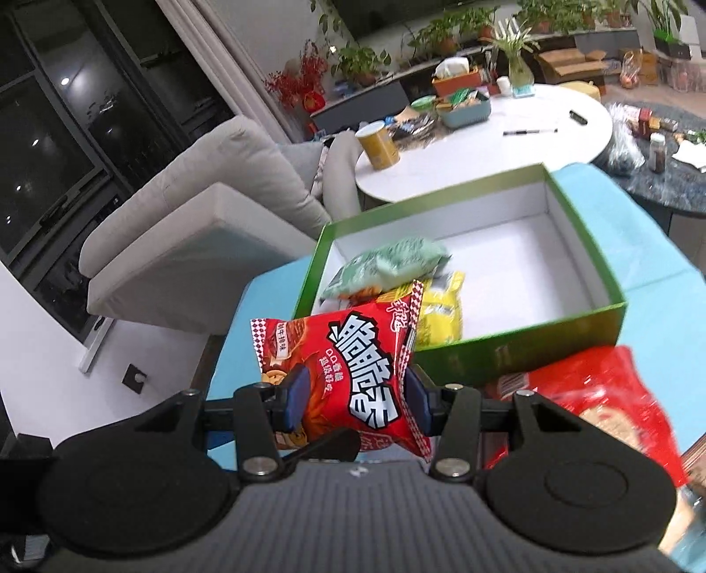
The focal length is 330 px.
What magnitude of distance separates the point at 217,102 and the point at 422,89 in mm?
1386

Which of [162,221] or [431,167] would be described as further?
[431,167]

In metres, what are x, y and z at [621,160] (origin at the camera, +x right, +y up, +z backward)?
(0.586, 0.294, -0.504)

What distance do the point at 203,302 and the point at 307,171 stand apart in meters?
0.385

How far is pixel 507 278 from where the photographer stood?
29.9cm

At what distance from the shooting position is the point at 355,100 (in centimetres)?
192.9

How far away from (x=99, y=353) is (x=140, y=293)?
52.1cm

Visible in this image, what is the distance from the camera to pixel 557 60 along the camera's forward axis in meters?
1.332

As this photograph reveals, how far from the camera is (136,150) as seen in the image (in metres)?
1.271

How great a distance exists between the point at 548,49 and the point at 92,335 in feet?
9.393

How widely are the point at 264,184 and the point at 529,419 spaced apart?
541 mm

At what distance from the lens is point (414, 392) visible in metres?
0.113

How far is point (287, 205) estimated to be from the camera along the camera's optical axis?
0.579 m

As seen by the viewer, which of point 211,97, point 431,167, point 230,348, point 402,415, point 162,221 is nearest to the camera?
point 402,415

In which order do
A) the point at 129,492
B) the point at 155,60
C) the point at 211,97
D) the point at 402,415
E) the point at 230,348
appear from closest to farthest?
the point at 129,492 < the point at 402,415 < the point at 230,348 < the point at 155,60 < the point at 211,97

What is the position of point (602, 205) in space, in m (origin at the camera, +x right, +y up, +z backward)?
(0.285, 0.102, -0.292)

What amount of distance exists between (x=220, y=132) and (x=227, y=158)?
0.056 m

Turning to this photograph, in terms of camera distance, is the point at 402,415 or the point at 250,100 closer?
the point at 402,415

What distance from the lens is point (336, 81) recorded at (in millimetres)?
1963

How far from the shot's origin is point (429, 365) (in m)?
0.225

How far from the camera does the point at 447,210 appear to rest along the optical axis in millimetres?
351

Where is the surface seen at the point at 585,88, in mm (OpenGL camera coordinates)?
(1123, 1006, -1079)
